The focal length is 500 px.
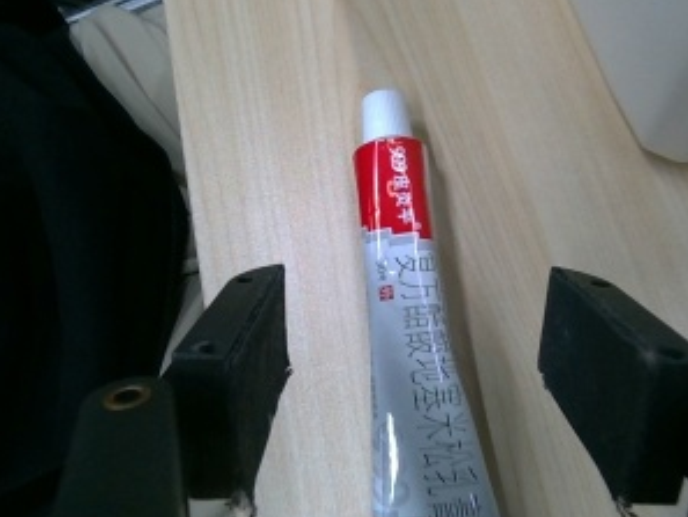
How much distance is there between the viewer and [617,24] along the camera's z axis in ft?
0.410

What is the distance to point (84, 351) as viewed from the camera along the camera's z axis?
0.705ft

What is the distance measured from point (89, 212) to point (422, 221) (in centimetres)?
15.7

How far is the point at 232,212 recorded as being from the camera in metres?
0.171

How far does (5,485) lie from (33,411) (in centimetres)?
2.9

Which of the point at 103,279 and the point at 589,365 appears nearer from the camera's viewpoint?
the point at 589,365

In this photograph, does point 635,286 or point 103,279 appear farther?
point 103,279

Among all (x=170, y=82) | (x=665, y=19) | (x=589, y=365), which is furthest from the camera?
(x=170, y=82)

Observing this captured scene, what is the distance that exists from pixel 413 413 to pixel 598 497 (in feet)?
0.165

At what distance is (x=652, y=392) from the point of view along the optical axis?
6.5 centimetres

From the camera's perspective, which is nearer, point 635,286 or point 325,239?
point 635,286

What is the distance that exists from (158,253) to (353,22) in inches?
5.58

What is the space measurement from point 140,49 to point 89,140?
10.2cm

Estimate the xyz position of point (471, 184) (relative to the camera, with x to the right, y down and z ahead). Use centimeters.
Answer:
(3.9, -2.2, 15.1)

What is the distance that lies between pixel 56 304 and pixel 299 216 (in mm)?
124

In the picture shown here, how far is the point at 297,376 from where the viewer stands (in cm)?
15.0

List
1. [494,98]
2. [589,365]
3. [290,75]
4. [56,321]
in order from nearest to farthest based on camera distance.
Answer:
[589,365] < [494,98] < [290,75] < [56,321]

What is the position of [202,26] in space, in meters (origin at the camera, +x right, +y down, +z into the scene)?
(-0.055, -0.090, 0.198)

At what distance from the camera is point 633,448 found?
0.226ft

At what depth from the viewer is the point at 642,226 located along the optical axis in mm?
134

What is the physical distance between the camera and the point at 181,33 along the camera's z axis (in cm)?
20.0

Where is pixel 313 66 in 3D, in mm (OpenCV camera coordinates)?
(-10, -68, 179)

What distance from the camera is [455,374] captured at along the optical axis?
0.412 ft
